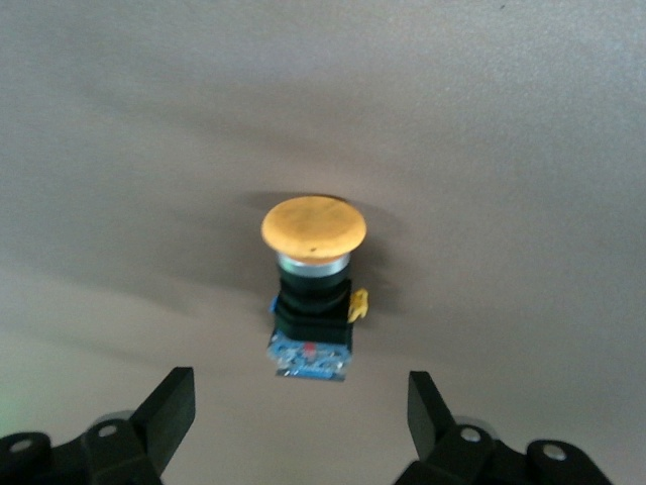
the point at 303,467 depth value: 26 cm.
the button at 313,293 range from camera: 15 cm.
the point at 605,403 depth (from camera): 20 cm.
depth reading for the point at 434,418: 12 cm.
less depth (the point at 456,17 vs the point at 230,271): The point at 456,17.
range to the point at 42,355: 23 cm.
